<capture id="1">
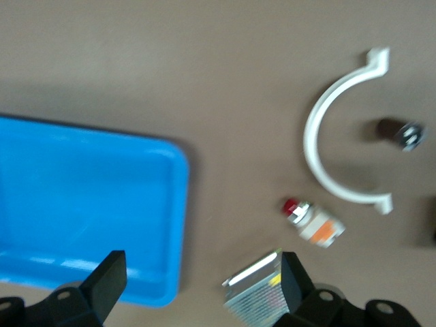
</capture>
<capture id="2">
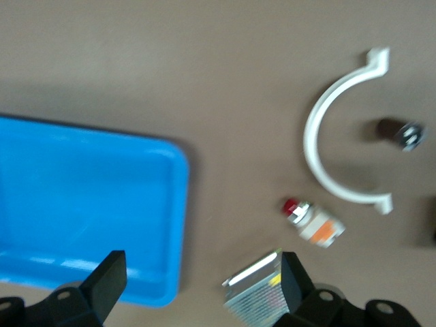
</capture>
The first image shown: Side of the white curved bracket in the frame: right.
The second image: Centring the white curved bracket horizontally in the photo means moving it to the left.
